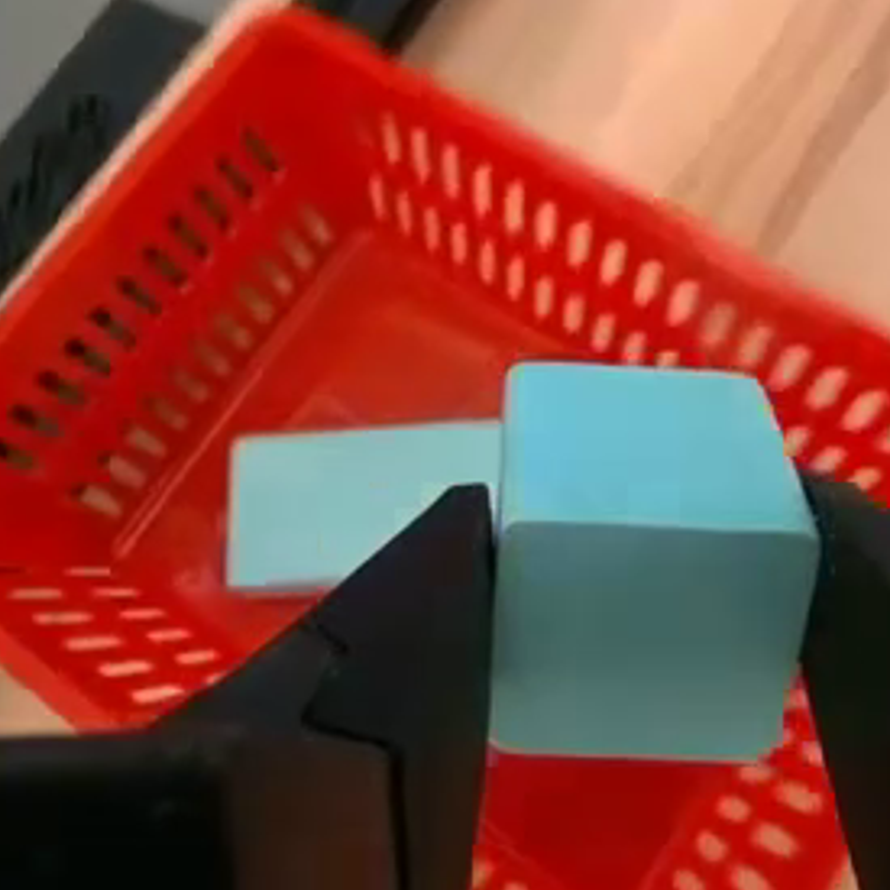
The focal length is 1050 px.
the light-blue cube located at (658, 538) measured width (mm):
28
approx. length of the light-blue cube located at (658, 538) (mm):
39
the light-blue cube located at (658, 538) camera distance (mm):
92
